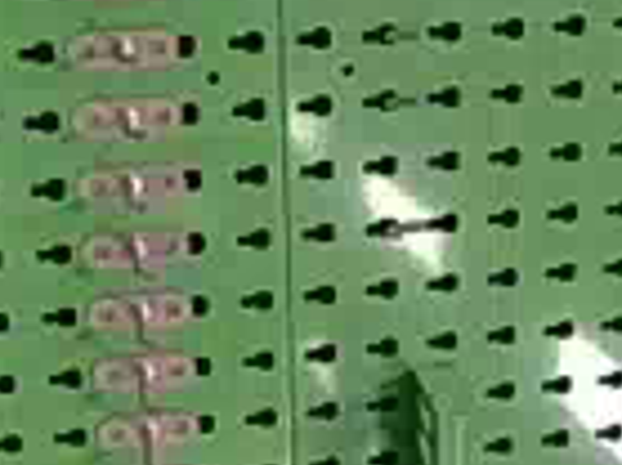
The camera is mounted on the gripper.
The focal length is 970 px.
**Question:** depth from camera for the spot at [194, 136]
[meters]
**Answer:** ~0.698 m

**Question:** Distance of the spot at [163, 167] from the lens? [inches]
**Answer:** ~27.5 in

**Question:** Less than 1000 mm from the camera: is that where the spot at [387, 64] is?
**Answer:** yes

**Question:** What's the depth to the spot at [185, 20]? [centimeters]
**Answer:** ~67.1 cm

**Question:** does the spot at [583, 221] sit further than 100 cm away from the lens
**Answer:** no

